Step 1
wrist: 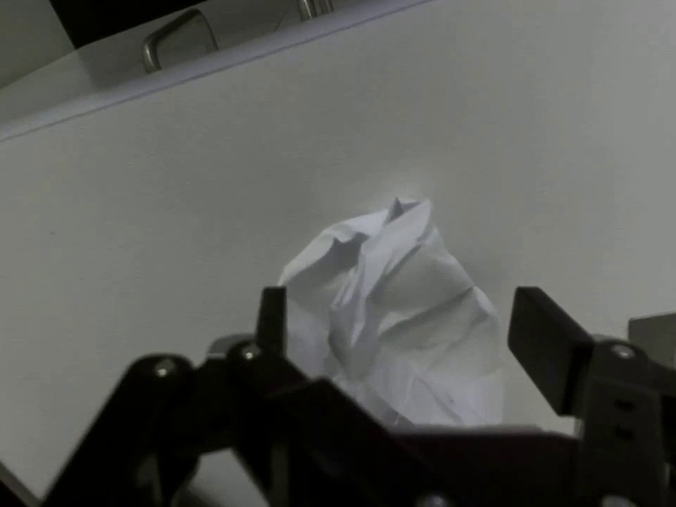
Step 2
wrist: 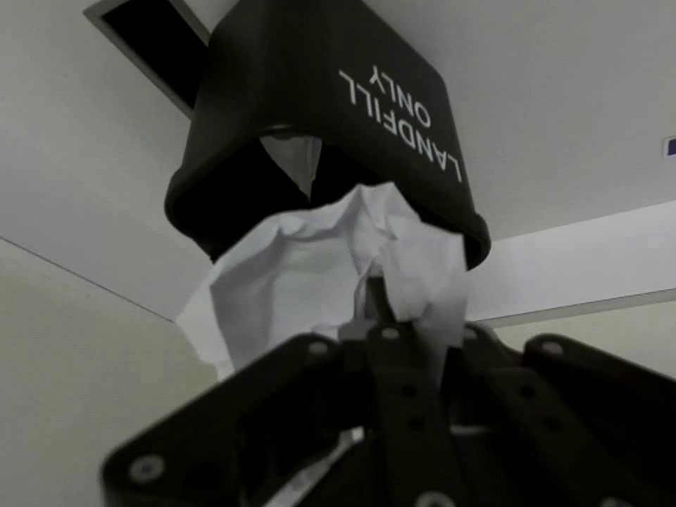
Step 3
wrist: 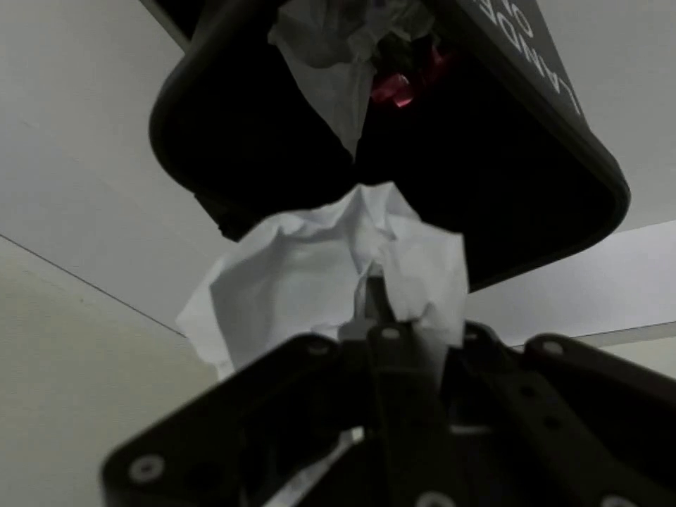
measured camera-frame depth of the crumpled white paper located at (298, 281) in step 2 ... 6.8 inches.
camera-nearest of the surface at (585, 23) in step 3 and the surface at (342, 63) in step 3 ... The surface at (342, 63) in step 3.
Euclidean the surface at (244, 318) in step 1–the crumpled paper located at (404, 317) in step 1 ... 2.5 inches.
